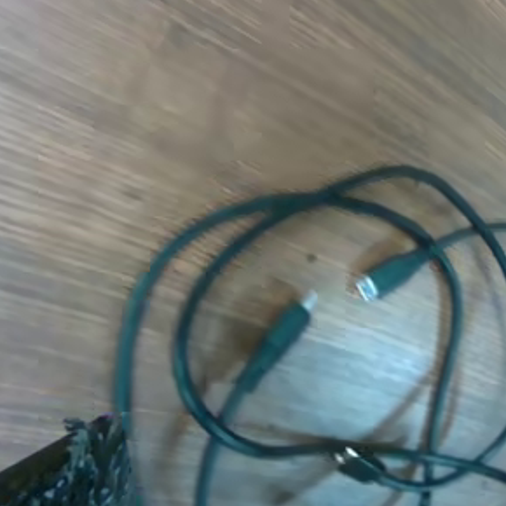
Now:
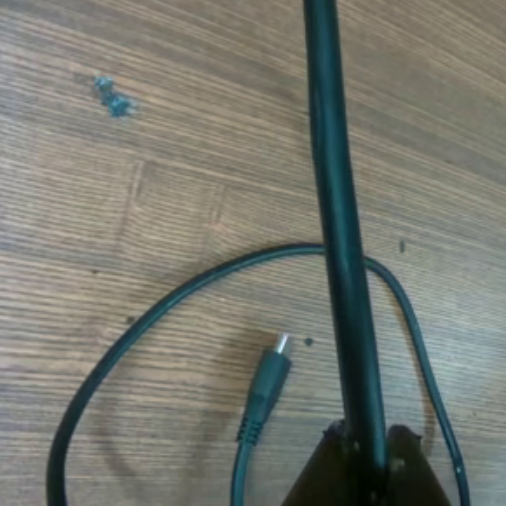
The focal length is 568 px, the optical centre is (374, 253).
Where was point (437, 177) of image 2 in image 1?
[461, 117]
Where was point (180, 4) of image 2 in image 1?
out of view
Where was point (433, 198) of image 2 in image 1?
[454, 138]
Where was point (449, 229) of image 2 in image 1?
[464, 174]
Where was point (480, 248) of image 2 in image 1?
[490, 201]
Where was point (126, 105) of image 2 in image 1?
out of view
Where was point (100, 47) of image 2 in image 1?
out of view
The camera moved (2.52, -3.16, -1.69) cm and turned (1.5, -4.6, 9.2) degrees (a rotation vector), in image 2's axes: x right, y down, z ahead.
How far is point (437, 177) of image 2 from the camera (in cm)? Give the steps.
Same point in image 1: (461, 117)
Lens distortion: small
Without the rotation = (461, 117) rotated by (-1.5, 4.6, -9.2) degrees = (485, 115)
Parallax in y = 115 - 177 = -62 px
Pixels from centre = 115 - 253 = -138 px
Depth = (focal length * move down - pixels from centre * move ahead) / parallax = (568 * (-3.16) - (-138) * (-1.69)) / (-62) = (-1794.88 - 233.22) / (-62) = -2028.1 / (-62) = 32.7 cm
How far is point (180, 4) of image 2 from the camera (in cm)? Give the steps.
Same point in image 1: out of view, so can't triangulate
Depth: about 25.6 cm
